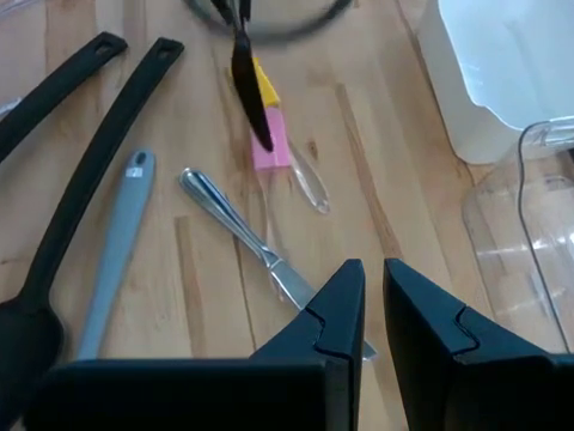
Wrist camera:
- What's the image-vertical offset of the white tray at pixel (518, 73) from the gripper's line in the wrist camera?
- Should be 1.9 inches up.
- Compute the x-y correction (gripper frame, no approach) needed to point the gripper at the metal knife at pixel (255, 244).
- Move 3.2 inches to the left and 3.1 inches down.
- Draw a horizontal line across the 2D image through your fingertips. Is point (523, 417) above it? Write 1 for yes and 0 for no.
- 0.
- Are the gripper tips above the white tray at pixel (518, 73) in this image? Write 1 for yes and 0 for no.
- 0.
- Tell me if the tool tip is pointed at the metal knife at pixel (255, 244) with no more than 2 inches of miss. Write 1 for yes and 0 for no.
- 0
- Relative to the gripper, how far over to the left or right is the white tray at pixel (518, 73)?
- 7.2 inches to the right.
